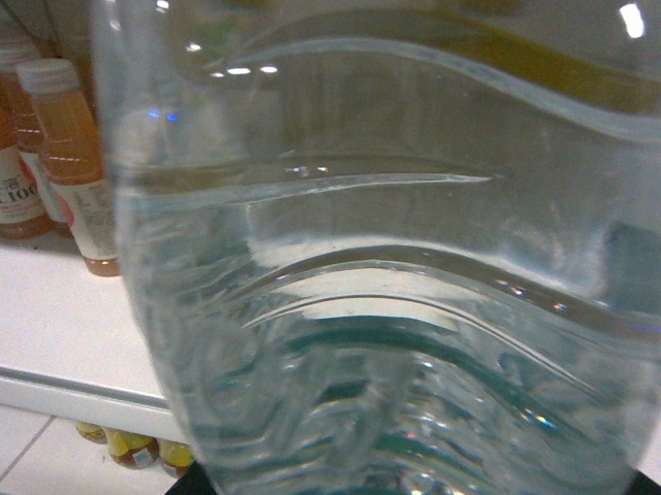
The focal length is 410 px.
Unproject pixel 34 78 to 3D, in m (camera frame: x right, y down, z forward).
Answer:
(-0.235, -0.139, 0.317)

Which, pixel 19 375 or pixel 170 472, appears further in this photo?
pixel 170 472

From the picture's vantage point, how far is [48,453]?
1.880 ft

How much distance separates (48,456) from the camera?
56.9cm

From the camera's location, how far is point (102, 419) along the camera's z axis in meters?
0.333

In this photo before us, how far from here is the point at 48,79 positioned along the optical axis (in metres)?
0.320

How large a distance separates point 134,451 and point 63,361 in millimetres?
243

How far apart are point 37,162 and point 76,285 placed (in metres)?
0.132

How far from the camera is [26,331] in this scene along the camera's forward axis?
370 mm

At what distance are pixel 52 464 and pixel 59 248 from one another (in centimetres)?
31.6

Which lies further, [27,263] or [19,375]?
[27,263]

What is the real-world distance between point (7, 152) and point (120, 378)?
28.0 cm

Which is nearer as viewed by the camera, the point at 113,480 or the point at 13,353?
the point at 13,353

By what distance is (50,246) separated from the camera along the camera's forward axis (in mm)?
471

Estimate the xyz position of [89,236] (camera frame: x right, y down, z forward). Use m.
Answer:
(-0.238, -0.020, 0.392)

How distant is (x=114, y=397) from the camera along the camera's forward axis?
325 millimetres

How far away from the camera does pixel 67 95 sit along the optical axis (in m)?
0.332

